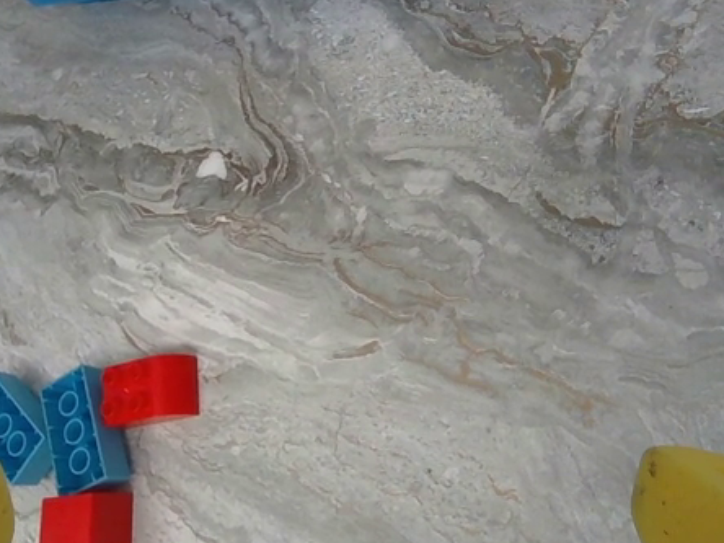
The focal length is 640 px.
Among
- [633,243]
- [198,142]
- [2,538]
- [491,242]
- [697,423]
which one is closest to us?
[2,538]

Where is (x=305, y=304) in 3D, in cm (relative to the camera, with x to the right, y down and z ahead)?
(-2.9, 1.7, 32.9)

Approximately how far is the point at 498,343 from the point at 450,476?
6.2 cm

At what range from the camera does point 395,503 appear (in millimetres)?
286

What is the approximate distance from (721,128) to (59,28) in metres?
0.451

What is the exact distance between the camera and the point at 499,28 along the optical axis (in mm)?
338

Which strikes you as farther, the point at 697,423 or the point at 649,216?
the point at 649,216

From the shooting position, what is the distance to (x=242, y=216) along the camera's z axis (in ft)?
1.176

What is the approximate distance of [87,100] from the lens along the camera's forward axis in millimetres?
434

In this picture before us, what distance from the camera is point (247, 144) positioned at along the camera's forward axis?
14.68 inches

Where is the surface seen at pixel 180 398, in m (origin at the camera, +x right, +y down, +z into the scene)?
(-0.094, 0.065, 0.325)

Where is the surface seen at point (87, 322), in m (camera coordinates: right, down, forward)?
(-0.166, 0.030, 0.374)

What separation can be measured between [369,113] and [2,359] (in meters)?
0.275

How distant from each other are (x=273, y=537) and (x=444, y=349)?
0.118 meters

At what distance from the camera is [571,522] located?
26.2 cm

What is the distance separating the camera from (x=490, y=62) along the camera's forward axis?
33.5cm

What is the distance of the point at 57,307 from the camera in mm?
385

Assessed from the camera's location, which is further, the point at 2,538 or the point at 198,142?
the point at 198,142

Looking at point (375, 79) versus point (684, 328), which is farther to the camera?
point (375, 79)

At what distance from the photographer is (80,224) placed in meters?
0.400

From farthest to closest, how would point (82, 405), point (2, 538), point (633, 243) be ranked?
point (82, 405) → point (633, 243) → point (2, 538)

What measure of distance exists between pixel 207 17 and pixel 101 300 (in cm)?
20.2

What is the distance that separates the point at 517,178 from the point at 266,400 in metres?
0.165
